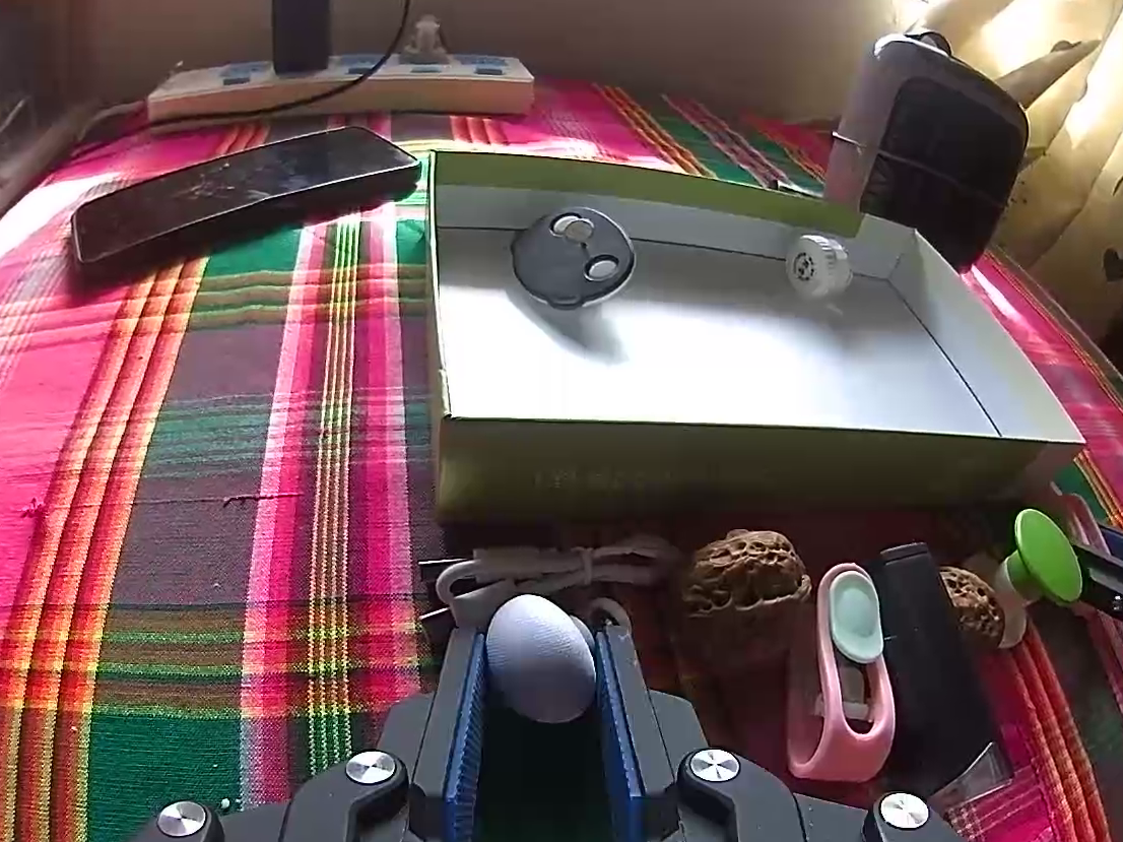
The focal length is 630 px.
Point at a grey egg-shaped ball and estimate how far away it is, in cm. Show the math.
Pixel: (542, 669)
Opposite edges: (533, 595), (547, 723)
Span in the image = sqrt((547 - 533)^2 + (723 - 595)^2) = 129 px
Actual span: about 2.4 cm
Depth = focal length * actual span / span in the image = 630 * 2.4 / 129 = 11.7 cm
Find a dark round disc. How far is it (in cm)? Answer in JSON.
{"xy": [573, 257], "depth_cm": 20.5}
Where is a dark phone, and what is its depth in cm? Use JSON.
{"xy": [243, 194], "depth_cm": 22.5}
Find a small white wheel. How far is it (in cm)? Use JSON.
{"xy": [819, 265], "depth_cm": 23.3}
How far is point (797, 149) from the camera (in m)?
0.434
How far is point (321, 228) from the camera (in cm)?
23.1
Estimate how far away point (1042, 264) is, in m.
0.581
